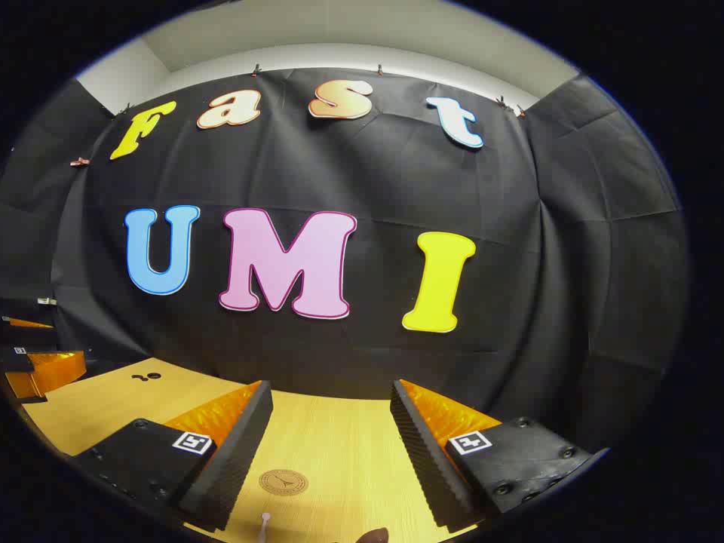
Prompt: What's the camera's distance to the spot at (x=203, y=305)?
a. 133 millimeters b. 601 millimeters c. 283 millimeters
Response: b

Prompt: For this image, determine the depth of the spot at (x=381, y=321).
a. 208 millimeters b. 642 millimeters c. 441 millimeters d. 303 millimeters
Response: b

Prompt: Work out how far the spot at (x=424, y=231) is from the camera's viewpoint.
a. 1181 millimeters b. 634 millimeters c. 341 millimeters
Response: b

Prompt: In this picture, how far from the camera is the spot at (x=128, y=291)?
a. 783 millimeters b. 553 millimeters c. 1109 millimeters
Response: b

